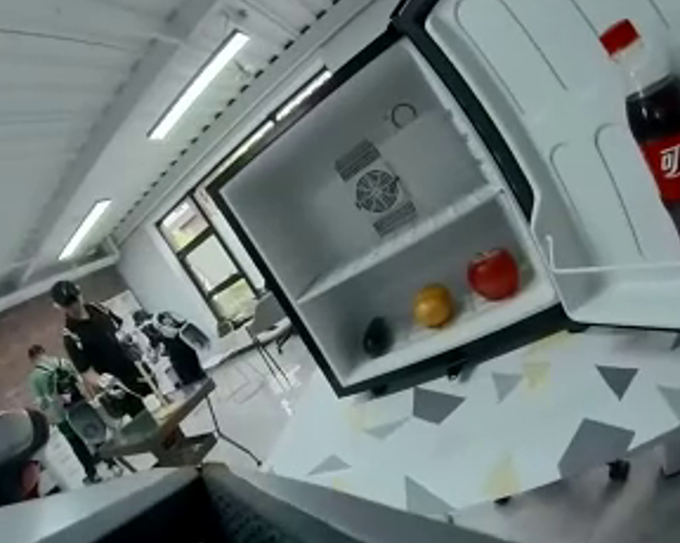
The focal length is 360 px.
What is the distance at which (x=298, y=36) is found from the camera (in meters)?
3.611

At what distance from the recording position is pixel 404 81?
0.630 m

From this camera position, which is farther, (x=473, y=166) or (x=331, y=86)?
(x=473, y=166)

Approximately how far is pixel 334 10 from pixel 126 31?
2438mm

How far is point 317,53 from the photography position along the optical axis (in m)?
3.749

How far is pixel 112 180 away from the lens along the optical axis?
3.211 m

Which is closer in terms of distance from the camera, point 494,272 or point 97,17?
point 494,272

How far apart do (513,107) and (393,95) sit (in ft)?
1.040

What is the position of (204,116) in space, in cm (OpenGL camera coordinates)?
(-143.6, 179.9, -369.0)

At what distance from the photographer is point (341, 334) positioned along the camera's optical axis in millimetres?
701

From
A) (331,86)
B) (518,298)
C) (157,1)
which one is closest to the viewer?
(331,86)

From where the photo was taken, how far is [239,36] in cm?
227.0

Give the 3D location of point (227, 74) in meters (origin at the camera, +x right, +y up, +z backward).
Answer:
(-1.000, 2.012, -3.240)

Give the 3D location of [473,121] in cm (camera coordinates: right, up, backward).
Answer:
(16.9, 17.8, -44.0)

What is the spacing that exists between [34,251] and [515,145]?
4529 mm

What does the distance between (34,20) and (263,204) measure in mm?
1933

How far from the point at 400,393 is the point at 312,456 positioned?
7.16 inches

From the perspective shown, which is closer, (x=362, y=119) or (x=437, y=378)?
(x=437, y=378)

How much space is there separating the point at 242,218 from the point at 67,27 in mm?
2074

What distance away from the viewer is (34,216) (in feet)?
9.037

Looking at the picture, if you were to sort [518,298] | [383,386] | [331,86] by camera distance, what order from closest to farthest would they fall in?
[331,86] → [518,298] → [383,386]

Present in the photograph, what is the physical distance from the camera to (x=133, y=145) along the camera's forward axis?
298.3cm

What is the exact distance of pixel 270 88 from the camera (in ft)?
12.614
